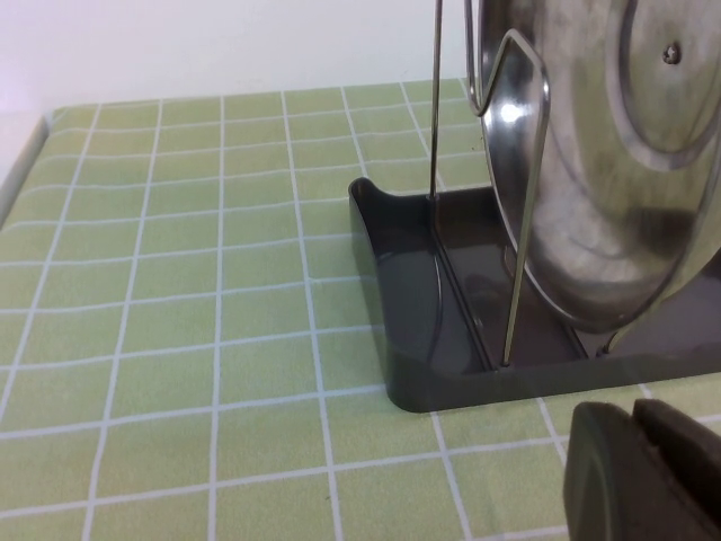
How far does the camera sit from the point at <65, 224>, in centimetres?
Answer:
44.3 cm.
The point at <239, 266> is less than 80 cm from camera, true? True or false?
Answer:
True.
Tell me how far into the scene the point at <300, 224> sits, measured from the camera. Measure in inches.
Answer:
17.3 in.
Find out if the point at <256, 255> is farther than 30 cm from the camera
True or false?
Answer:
True.
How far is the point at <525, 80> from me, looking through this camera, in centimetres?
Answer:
37.1 cm.
